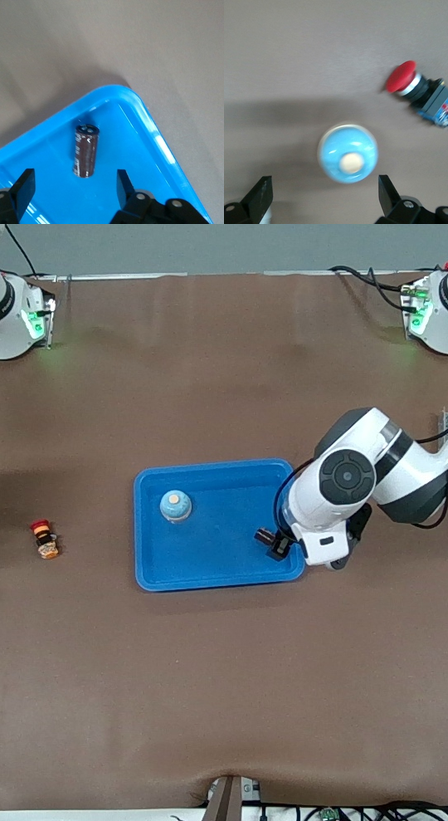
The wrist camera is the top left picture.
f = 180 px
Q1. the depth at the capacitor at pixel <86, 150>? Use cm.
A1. 21.2

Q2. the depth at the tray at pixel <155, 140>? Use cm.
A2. 19.9

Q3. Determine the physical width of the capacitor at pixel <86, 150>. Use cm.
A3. 2.6

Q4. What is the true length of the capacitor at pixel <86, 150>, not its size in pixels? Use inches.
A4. 2.7

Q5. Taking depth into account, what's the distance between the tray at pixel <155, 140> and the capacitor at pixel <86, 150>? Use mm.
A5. 79

